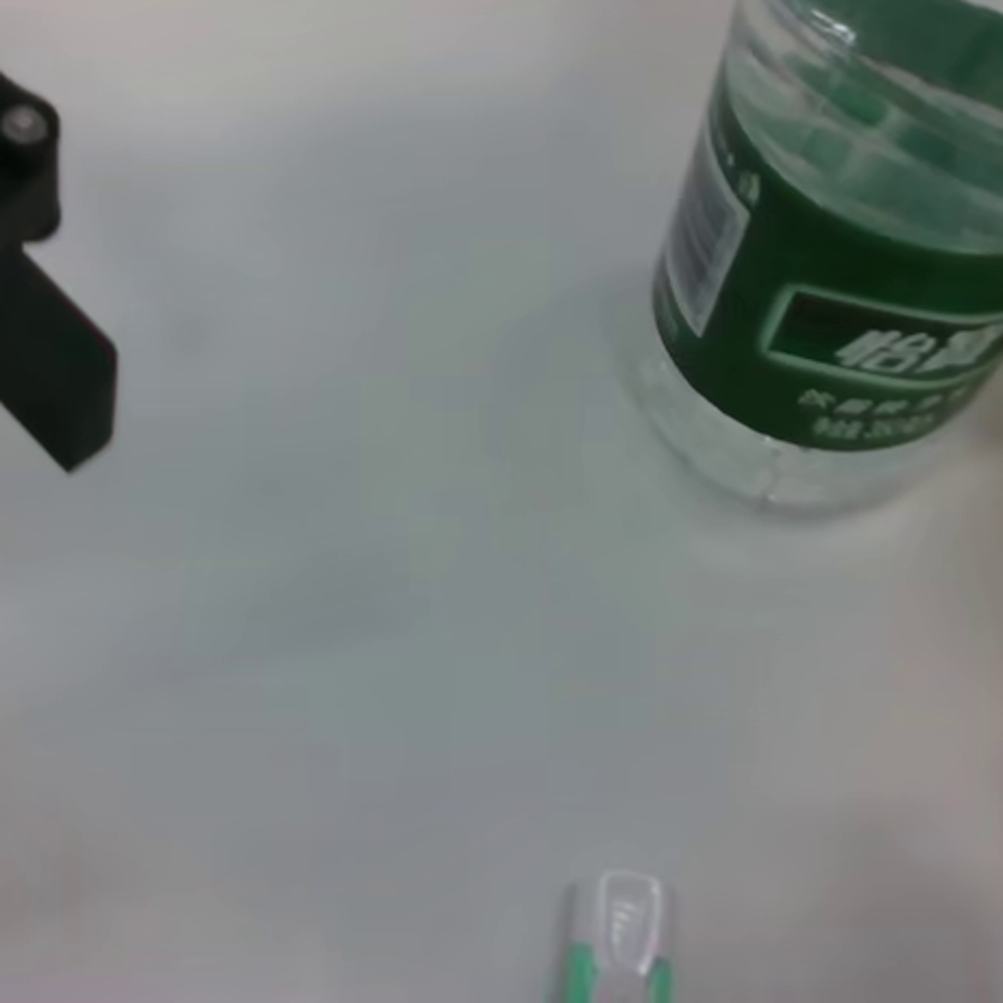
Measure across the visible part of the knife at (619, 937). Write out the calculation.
True span ≈ 1.5 cm
Edge pixels: (564, 937), (666, 937)
Apparent span = 666 − 564 = 102 px
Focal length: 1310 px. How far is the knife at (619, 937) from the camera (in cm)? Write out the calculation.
Depth = focal length × true span / apparent span = 1310 × 1.5 / 102 = 19.3 cm
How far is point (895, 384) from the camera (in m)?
0.197
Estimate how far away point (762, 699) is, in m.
0.225
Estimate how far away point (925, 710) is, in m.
0.225
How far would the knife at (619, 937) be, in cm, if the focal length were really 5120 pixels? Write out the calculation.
Depth = focal length × true span / apparent span = 5120 × 1.5 / 102 = 75.3 cm
